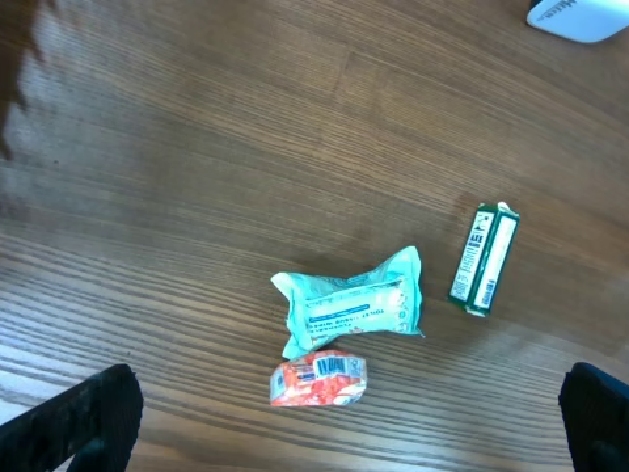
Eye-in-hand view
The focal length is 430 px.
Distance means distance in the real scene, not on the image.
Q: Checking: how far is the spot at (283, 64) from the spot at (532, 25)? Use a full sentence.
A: distance from the spot at (283, 64) to the spot at (532, 25) is roughly 0.237 meters
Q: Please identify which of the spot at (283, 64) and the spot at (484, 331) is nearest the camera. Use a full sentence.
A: Looking at the spot at (283, 64) and the spot at (484, 331), the camera sits closer to the spot at (283, 64).
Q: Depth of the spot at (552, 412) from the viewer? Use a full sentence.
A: The picture puts the spot at (552, 412) at a depth of 0.434 meters.
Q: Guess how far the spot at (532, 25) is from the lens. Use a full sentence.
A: From where the picture was taken, the spot at (532, 25) is about 0.377 meters away.
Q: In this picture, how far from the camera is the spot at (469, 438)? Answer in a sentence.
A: The distance from the camera to the spot at (469, 438) comes out to 0.417 meters.
